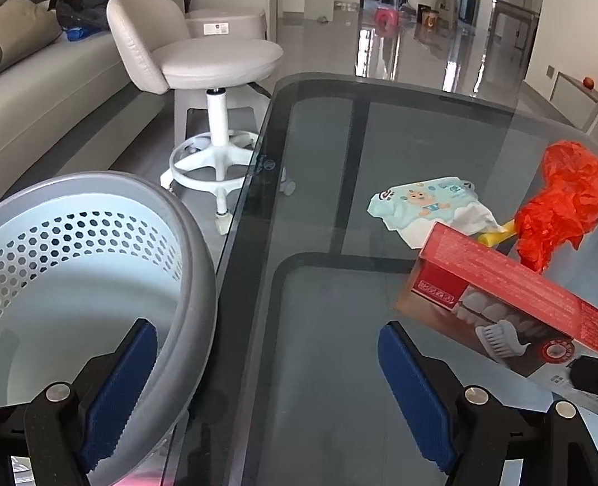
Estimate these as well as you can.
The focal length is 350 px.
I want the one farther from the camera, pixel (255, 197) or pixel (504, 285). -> Pixel (255, 197) lies farther out.
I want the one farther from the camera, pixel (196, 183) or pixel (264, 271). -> Pixel (196, 183) lies farther out.
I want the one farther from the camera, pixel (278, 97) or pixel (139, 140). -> Pixel (139, 140) lies farther out.
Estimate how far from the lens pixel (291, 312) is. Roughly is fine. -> Roughly 8 in.
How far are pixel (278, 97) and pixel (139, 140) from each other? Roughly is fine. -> 36 in or so.
